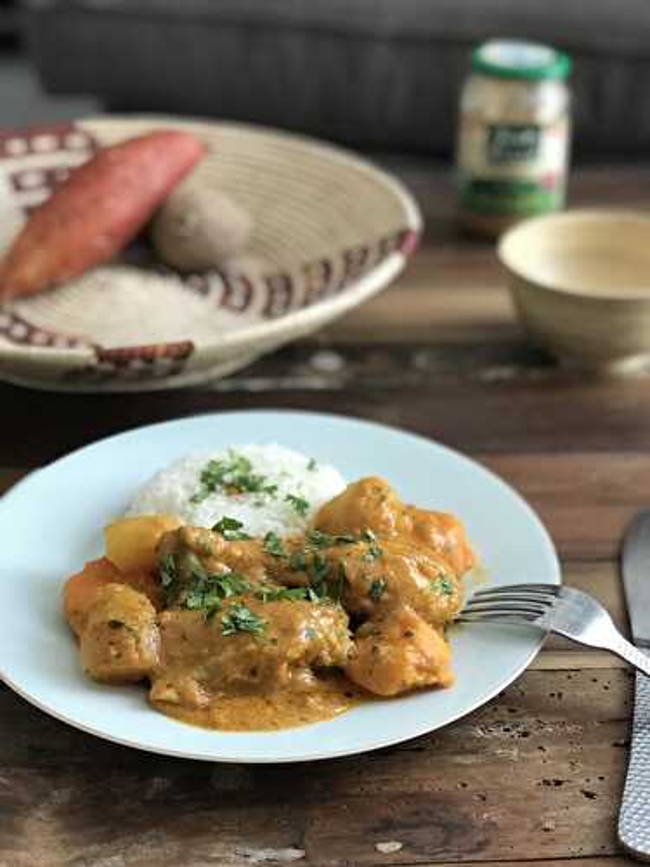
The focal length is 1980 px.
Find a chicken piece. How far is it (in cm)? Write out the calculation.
Position in the image: (248, 649)
Edges: (163, 664), (347, 630)
Span in the image = √((347 − 163)² + (664 − 630)²) = 187 px
True span ≈ 8.3 cm
Depth = focal length × true span ÷ span in the image = 1980 × 8.3 ÷ 187 = 87.9 cm
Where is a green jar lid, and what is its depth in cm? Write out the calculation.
Position in the image: (519, 61)
Edges: (472, 56), (569, 65)
Span in the image = √((569 − 472)² + (65 − 56)²) = 97 px
True span ≈ 6.6 cm
Depth = focal length × true span ÷ span in the image = 1980 × 6.6 ÷ 97 = 134.7 cm
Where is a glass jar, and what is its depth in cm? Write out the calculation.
Position in the image: (512, 136)
Edges: (494, 236), (526, 42)
Span in the image = √((526 − 494)² + (236 − 42)²) = 197 px
True span ≈ 13.3 cm
Depth = focal length × true span ÷ span in the image = 1980 × 13.3 ÷ 197 = 133.7 cm
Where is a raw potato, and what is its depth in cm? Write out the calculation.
Position in the image: (200, 228)
Edges: (151, 234), (252, 221)
Span in the image = √((252 − 151)² + (234 − 221)²) = 102 px
True span ≈ 6.5 cm
Depth = focal length × true span ÷ span in the image = 1980 × 6.5 ÷ 102 = 126.2 cm
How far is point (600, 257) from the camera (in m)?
1.250
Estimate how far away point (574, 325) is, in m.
1.165
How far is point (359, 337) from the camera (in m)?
1.240
